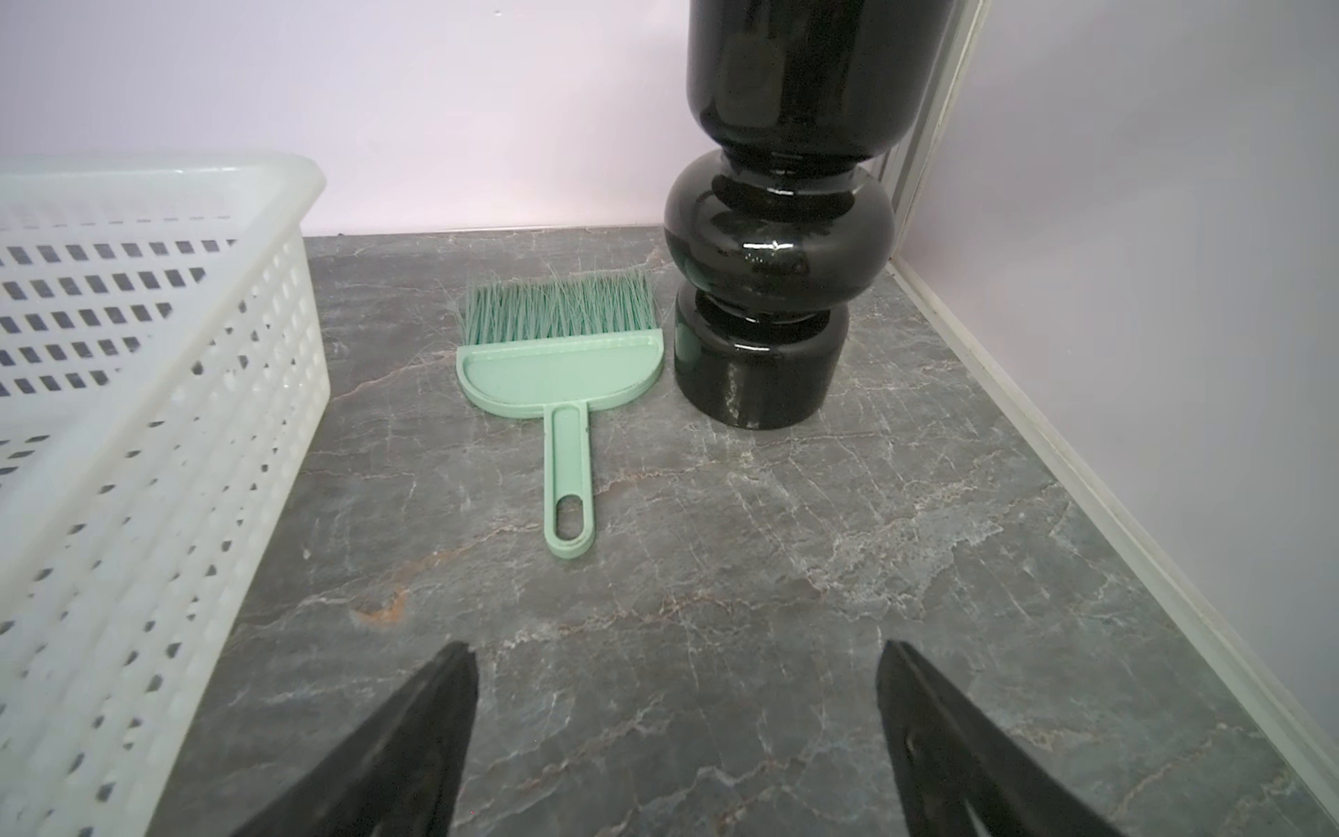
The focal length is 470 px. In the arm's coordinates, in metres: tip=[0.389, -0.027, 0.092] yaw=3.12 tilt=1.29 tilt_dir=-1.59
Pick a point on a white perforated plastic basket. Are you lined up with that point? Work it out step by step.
White perforated plastic basket: at (164, 385)
Spot straight below the gripper: (676, 775)
Gap right in the picture ≈ -0.128 m
Gap up in the picture ≈ 0.051 m
Picture right, in the arm's axes = (cos(yaw), sin(yaw)) = (cos(3.12), sin(3.12)) = (-1.000, 0.022)
Picture up, in the arm's axes = (-sin(yaw), cos(yaw)) = (-0.022, -1.000)
Move = gap right × picture right + gap up × picture up = -0.128 × (-1.000, 0.022) + 0.051 × (-0.022, -1.000) = (0.127, -0.054) m
Goal = tip + move = (0.389, -0.027) + (0.127, -0.054) = (0.516, -0.081) m
Distance to move = √(0.127² + (-0.054)²) = 0.138 m
Lined up (within 0.02 m)? 0.138 ≥ 0.02, so no
